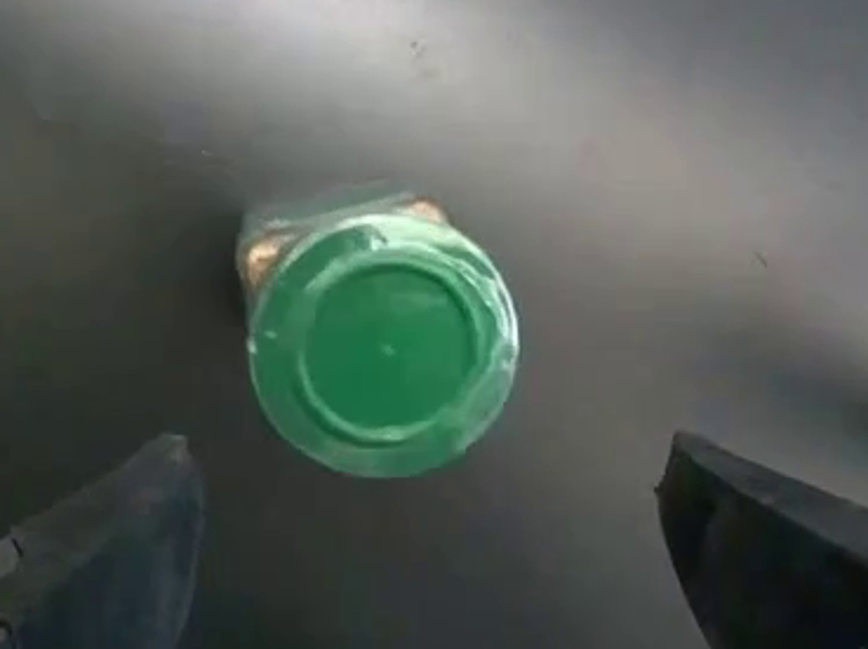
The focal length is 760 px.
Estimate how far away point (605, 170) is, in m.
0.231
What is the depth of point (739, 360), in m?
0.253
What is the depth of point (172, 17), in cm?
20.6
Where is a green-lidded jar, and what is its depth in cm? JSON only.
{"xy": [377, 346], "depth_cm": 12.2}
